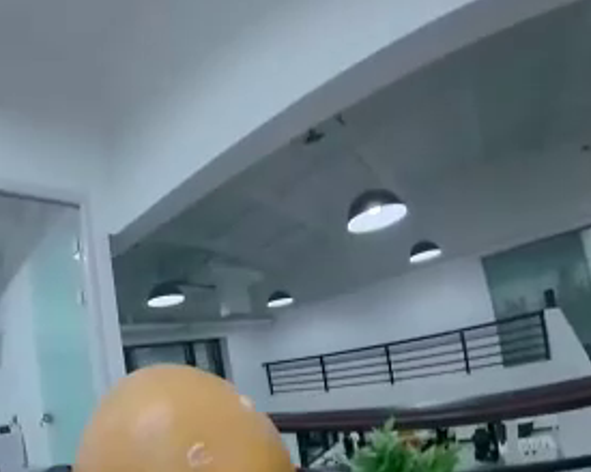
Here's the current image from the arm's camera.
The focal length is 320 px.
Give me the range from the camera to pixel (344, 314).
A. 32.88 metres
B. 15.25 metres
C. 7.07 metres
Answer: C
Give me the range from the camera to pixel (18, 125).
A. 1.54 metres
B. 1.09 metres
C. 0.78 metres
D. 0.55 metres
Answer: A
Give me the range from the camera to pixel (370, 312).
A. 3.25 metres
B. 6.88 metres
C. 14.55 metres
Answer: B
